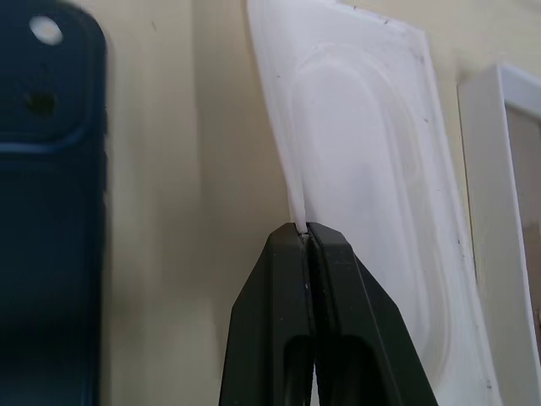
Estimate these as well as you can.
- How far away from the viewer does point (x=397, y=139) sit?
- ~13.7 centimetres
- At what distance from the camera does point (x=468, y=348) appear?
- ~12.6 centimetres
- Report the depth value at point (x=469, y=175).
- ~16.3 centimetres
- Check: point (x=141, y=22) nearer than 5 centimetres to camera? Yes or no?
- No
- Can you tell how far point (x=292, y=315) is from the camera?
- ~6.0 centimetres
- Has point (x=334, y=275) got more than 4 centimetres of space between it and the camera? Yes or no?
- Yes
